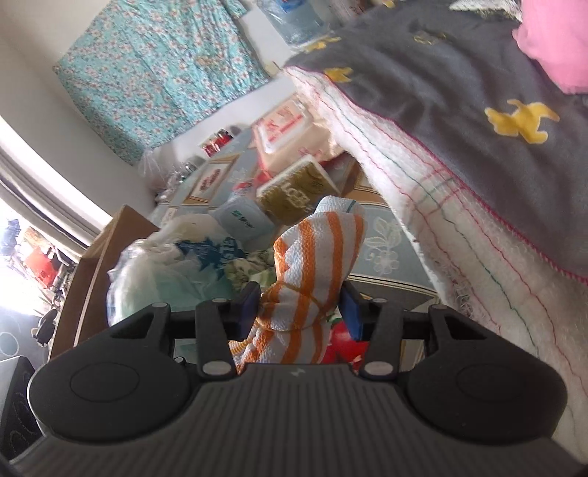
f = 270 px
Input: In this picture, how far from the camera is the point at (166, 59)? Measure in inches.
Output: About 53.5 inches from the camera.
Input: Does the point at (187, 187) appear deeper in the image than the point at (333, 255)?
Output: Yes.
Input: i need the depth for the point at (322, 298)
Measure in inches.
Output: Roughly 4.8 inches from the viewpoint.
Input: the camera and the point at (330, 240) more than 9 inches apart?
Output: No.
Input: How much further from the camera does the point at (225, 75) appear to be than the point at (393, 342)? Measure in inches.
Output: The gap is 58.2 inches.
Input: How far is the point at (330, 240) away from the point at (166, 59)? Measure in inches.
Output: ~73.7 inches
